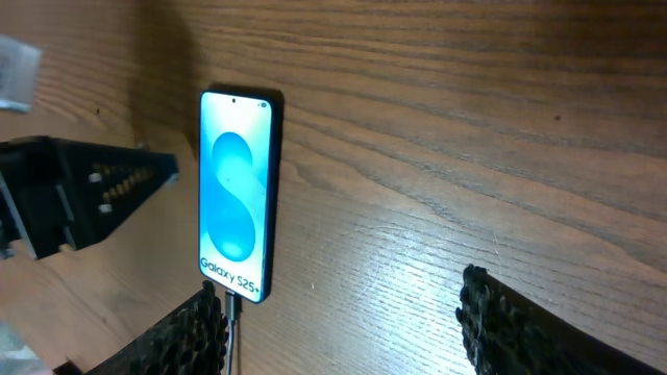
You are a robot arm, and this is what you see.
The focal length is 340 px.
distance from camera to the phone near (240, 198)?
0.254 m from the camera.
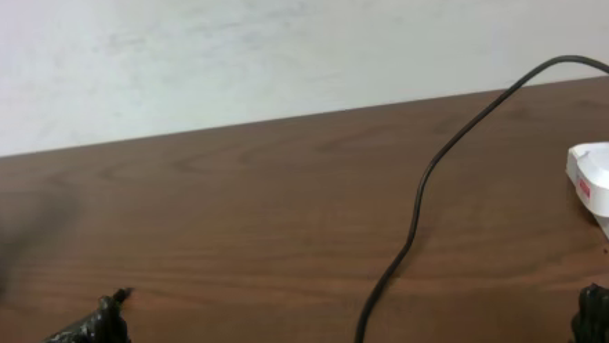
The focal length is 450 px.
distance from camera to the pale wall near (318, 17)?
0.574 m from the camera.
